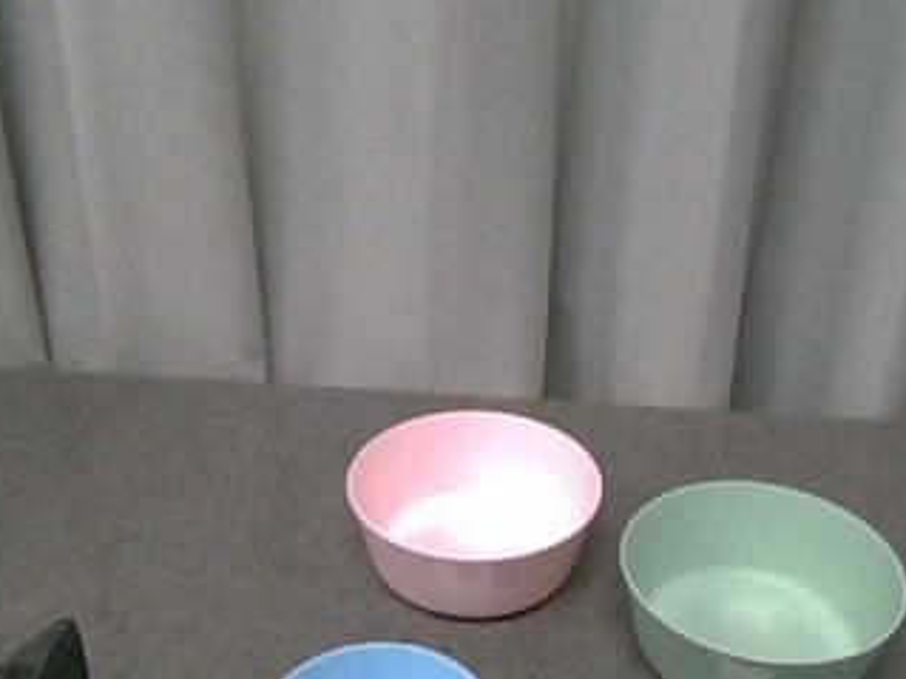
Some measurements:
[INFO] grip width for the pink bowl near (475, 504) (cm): 11
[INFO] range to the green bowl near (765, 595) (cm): 53
